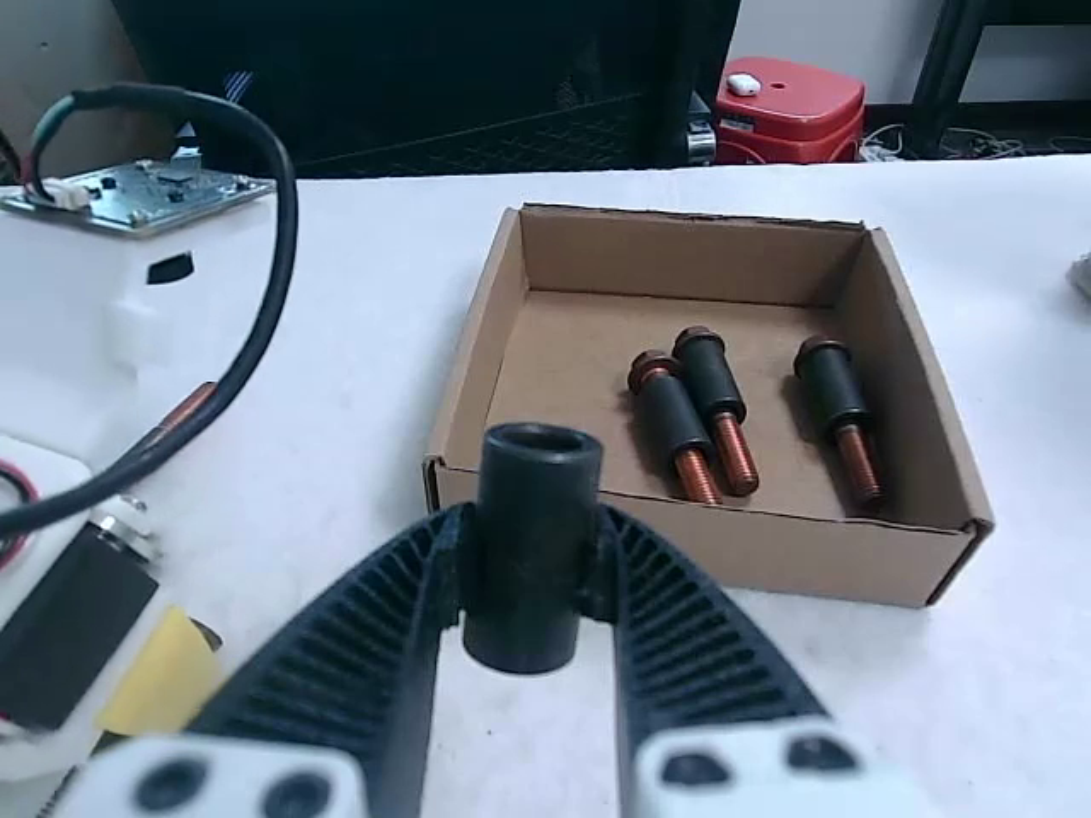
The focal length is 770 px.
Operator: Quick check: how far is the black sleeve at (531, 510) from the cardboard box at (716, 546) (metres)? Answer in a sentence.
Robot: The cardboard box at (716, 546) lies at a distance from the black sleeve at (531, 510) of about 0.119 m.
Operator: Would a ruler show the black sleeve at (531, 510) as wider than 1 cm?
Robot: yes
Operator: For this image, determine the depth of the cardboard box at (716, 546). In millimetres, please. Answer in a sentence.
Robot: The distance between the lens and the cardboard box at (716, 546) is 223 mm.
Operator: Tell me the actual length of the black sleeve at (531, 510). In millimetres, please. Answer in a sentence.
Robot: The span of the black sleeve at (531, 510) along its longest direction is 41 mm.
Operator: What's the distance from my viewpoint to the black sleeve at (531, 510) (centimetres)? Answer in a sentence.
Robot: The black sleeve at (531, 510) is at a depth of 11.8 cm.
